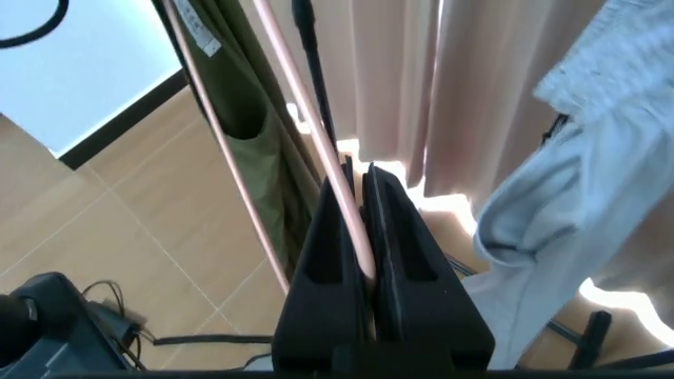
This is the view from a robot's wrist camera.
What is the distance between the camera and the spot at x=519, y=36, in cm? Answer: 61.4 cm
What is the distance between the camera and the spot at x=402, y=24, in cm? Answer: 72.6 cm
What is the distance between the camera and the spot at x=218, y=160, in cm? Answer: 146.5 cm
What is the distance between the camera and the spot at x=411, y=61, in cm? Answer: 80.2 cm
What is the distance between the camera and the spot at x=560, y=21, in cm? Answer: 55.5 cm
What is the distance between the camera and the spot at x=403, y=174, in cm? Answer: 119.5 cm
